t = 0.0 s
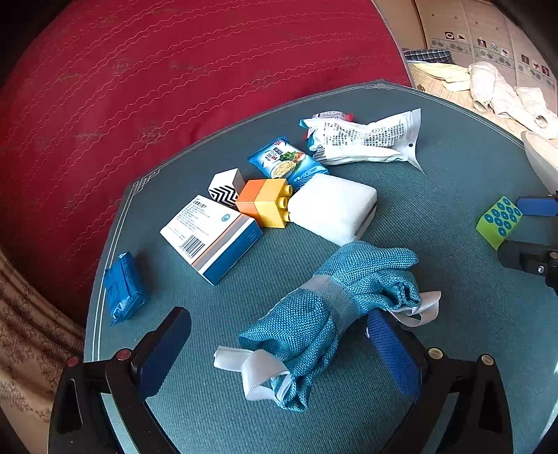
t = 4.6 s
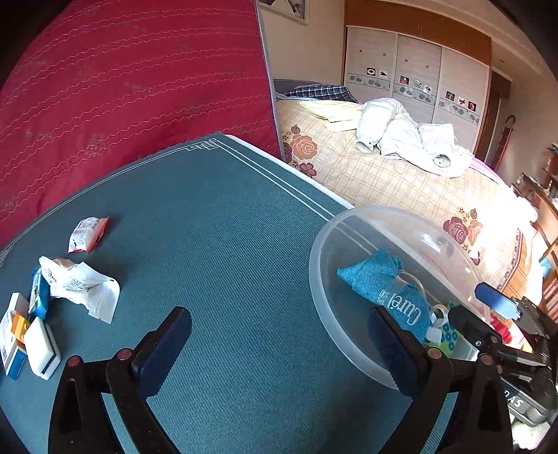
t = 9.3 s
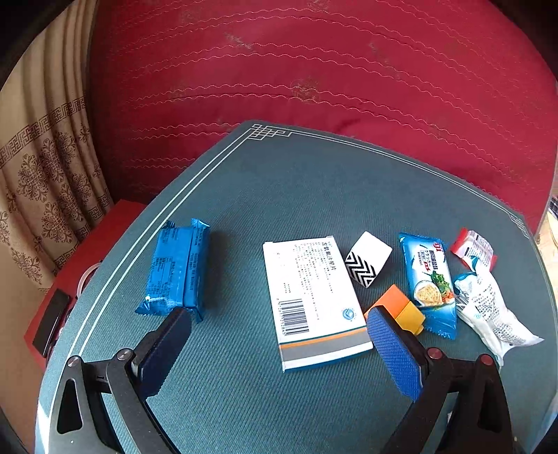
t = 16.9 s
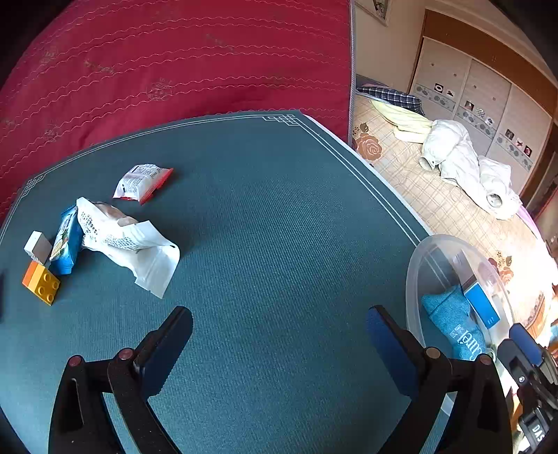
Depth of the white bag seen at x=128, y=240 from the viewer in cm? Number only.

13.7

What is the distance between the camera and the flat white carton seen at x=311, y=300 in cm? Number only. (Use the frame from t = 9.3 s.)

15.0

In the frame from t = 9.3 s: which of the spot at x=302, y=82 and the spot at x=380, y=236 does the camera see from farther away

spot at x=302, y=82

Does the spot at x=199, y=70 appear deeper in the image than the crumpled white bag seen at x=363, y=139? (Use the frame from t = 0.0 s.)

yes

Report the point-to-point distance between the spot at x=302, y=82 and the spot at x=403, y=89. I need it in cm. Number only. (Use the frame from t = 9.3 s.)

22.7

